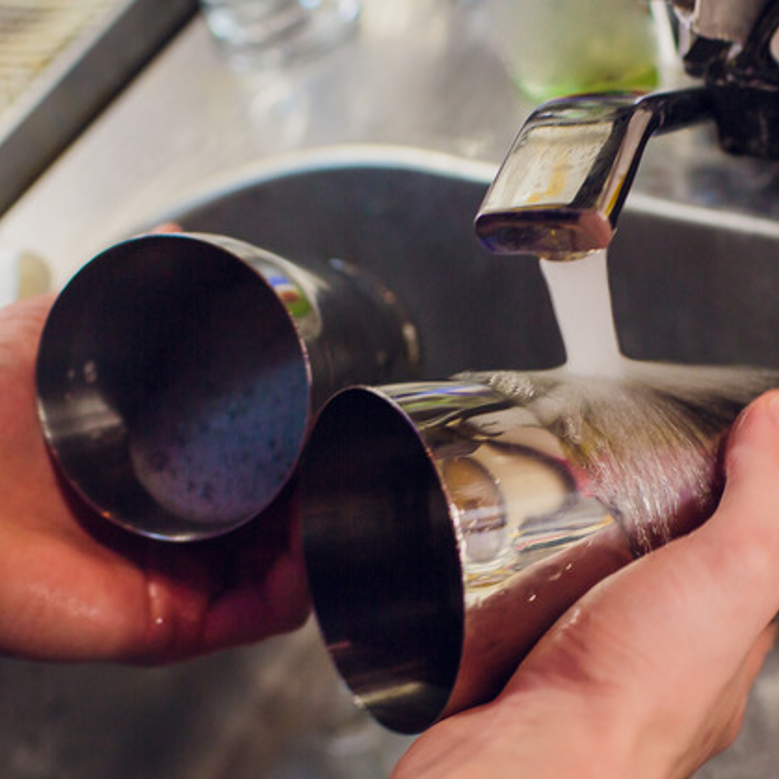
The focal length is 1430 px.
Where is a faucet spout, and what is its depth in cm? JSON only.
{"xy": [575, 171], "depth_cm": 37.7}
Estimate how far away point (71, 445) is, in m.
0.484
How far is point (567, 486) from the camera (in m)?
0.371
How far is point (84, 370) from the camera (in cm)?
48.6
